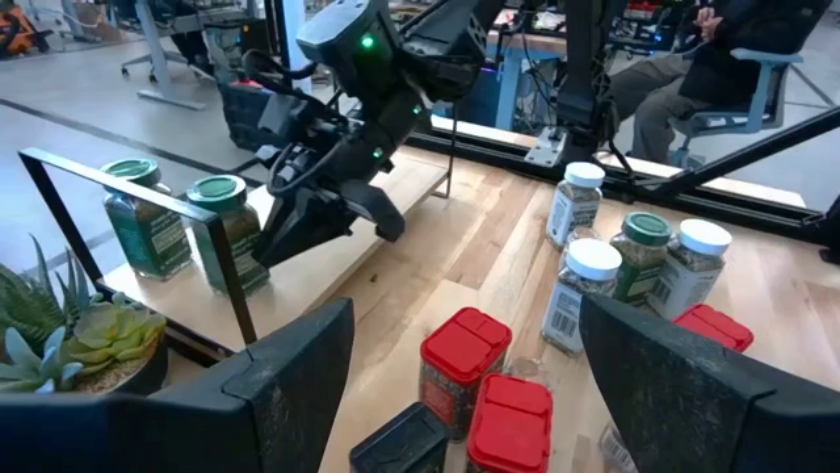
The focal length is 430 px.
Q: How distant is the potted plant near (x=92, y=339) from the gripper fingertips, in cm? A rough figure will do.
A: Approximately 31 cm
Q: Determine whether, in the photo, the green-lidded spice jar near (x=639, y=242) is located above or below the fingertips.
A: Above
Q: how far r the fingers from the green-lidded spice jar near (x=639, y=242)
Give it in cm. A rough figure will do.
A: Approximately 37 cm
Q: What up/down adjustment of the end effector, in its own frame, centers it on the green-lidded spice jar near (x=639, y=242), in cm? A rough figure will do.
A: 9 cm down
